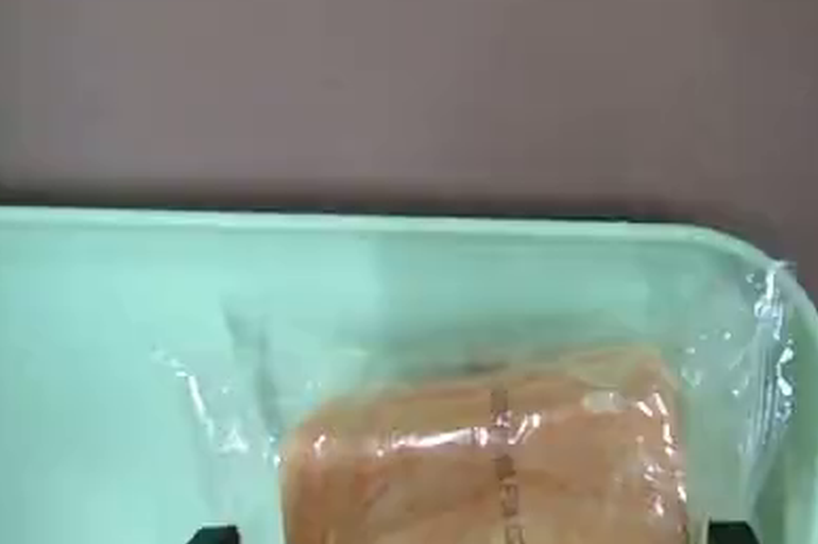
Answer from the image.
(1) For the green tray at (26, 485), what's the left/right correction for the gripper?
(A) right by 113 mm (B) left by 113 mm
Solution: B
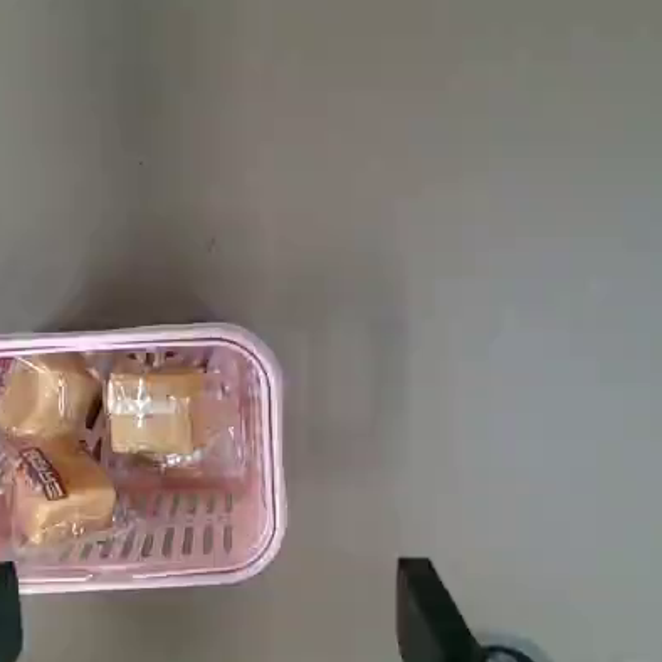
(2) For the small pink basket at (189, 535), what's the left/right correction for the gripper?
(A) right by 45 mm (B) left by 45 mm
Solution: B
